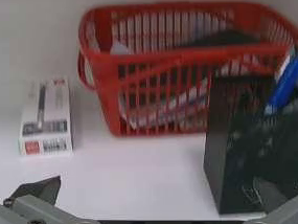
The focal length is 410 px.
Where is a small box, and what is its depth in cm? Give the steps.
Location: (46, 116)
Edge pixels: (21, 117), (70, 116)
Size in pixels = √((70 − 21)² + (117 − 116)²) = 49 px
True size ≈ 5.8 cm
Depth = focal length × true size / size in pixels = 410 × 5.8 / 49 = 48.5 cm
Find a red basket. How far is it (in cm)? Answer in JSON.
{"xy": [185, 63], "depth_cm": 41.7}
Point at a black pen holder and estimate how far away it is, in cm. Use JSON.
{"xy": [257, 151], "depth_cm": 33.7}
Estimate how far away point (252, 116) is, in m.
0.322
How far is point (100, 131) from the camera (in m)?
0.494
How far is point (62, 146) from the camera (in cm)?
45.5
